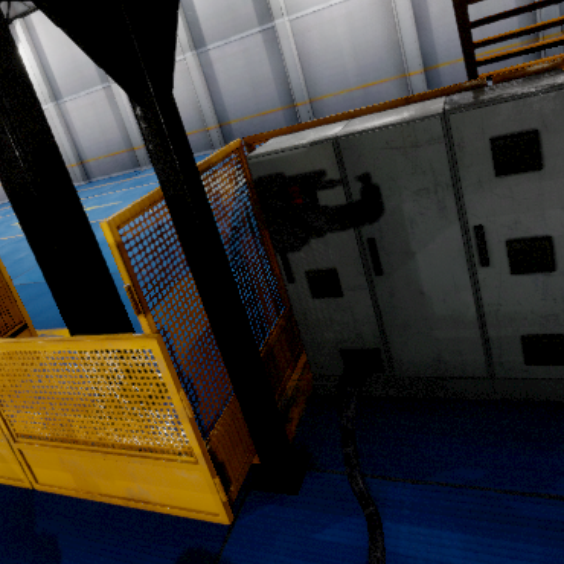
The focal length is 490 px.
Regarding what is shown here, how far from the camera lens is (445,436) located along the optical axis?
3.77m

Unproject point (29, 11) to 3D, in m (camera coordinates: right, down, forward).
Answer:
(-11.31, -12.16, 19.54)

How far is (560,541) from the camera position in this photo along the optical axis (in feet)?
9.72

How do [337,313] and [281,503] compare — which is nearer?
[281,503]

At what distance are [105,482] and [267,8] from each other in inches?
679

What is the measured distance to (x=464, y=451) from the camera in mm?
3614

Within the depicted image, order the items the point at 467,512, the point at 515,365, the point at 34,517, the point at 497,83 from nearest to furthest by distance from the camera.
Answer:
the point at 467,512 < the point at 497,83 < the point at 515,365 < the point at 34,517

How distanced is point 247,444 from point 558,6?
16.3m

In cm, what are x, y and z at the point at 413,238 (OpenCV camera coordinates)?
(90, -33, 348)

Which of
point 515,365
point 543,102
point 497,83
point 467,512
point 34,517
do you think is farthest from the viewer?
point 34,517

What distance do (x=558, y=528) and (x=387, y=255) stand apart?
1796mm

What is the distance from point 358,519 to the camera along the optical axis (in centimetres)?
336

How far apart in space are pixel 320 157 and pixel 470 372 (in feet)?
6.38

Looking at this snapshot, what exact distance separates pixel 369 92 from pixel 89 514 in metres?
16.5

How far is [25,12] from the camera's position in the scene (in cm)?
1964

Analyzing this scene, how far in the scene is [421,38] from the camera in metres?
15.8

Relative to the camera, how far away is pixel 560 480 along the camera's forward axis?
10.7 ft

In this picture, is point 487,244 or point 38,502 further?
point 38,502

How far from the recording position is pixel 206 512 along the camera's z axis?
3.60 m

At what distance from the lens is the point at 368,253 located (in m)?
3.65

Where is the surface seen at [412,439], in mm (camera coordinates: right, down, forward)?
(917, 1102, 3813)

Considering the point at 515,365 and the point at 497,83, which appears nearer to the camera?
the point at 497,83

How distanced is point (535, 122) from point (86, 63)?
21.8 meters
